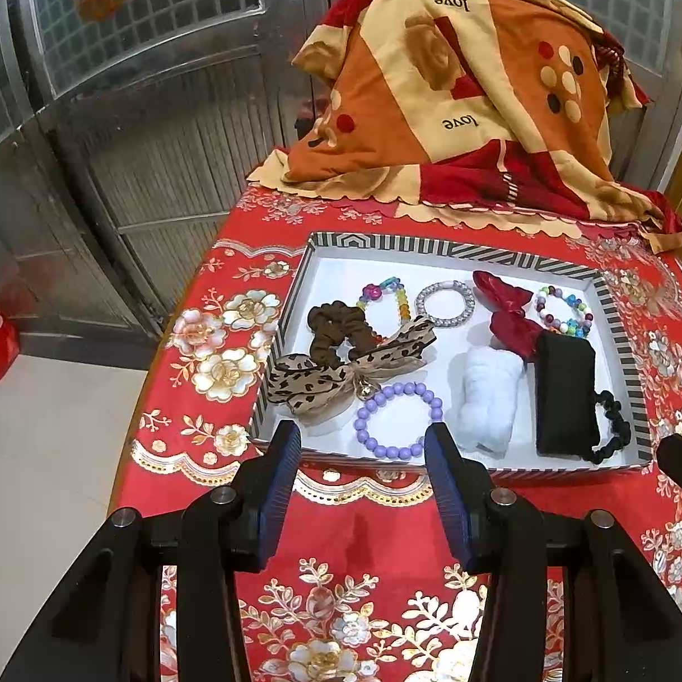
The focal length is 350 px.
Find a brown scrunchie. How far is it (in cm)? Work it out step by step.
Position in the image: (335, 328)
Opposite edges: (311, 344), (365, 318)
Apparent size = √((365 - 311)² + (344 - 318)²) = 60 px
Real size ≈ 5.2 cm
Depth = focal length × real size / apparent size = 350 × 5.2 / 60 = 30.3 cm
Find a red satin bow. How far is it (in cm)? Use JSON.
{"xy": [511, 314], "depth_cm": 29.5}
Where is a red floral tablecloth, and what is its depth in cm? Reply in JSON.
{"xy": [365, 589], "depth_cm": 20.2}
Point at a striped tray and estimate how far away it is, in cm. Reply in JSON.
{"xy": [624, 342], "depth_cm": 27.2}
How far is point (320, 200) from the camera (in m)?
0.46
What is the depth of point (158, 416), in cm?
26.5
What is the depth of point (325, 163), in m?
0.47
